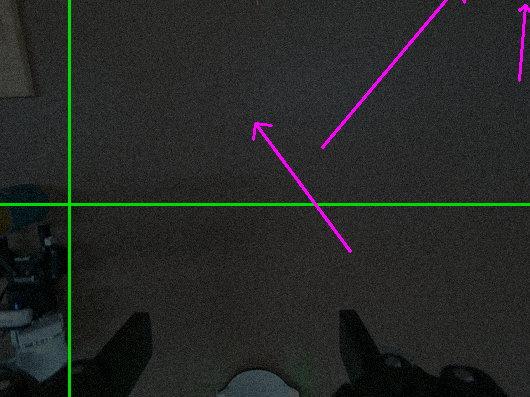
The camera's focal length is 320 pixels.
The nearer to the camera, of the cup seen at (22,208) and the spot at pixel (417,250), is the cup seen at (22,208).
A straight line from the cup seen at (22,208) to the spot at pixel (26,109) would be 187 mm long.
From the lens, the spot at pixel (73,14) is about 548 mm away.
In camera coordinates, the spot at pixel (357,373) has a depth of 118 mm.
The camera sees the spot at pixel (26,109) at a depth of 586 mm.
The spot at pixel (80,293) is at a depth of 670 mm.
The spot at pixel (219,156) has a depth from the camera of 600 mm.
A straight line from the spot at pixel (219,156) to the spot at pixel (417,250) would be 433 mm long.
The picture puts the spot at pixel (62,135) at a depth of 596 mm.
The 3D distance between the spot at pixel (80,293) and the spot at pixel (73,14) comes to 535 mm.
